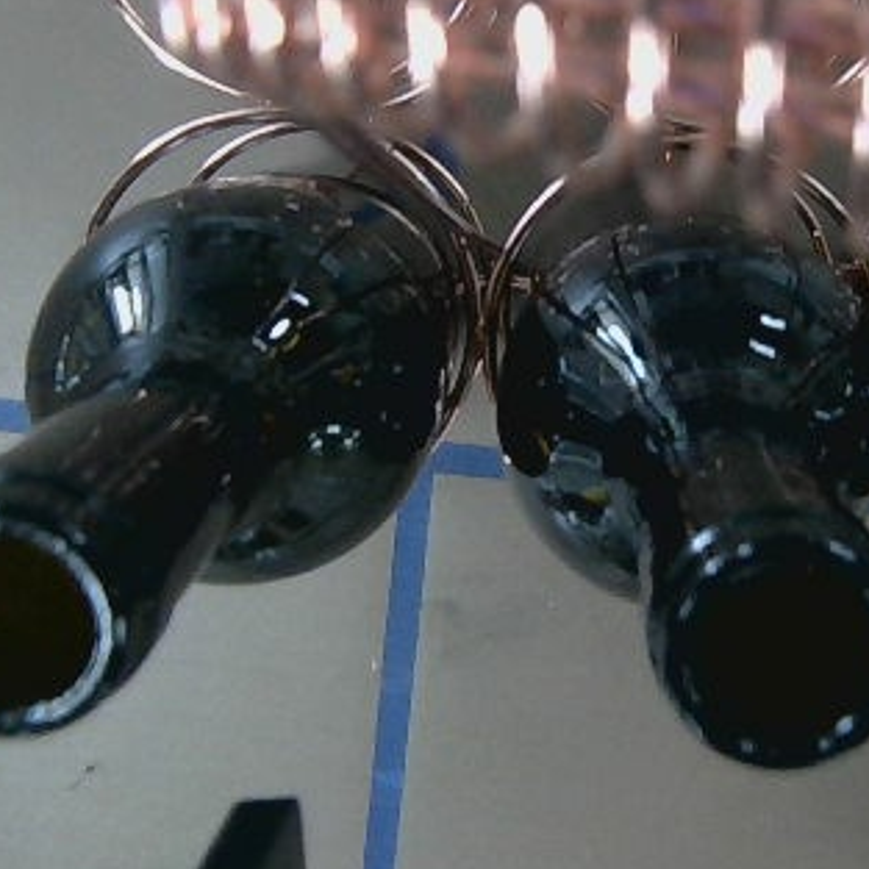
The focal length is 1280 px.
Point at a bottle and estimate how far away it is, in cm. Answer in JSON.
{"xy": [248, 351], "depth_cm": 19.2}
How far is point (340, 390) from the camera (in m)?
0.202
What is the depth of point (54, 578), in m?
0.129
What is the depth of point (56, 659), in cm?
13.2
